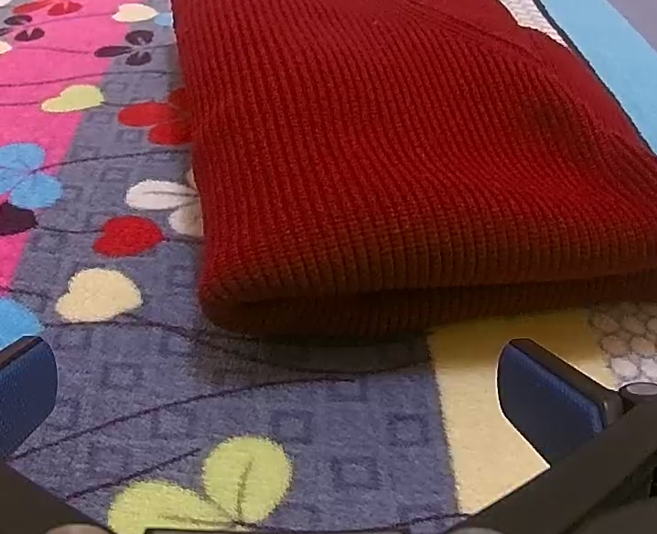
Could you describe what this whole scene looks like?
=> A folded dark red ribbed knit item lies on a colourful fabric surface patterned with leaves, petals and small squares in blue-grey, pink, yellow and light blue. Two dark blue gripper fingers stand open at the lower left and right edges of the view.
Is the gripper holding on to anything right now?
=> No, its jaws are open and empty.
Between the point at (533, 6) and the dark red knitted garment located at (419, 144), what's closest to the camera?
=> the dark red knitted garment located at (419, 144)
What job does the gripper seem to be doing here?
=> Probably folding or picking up a garment.
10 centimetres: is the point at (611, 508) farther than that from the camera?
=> no
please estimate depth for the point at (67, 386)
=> around 27.5 centimetres
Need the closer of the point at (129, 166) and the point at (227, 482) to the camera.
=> the point at (227, 482)
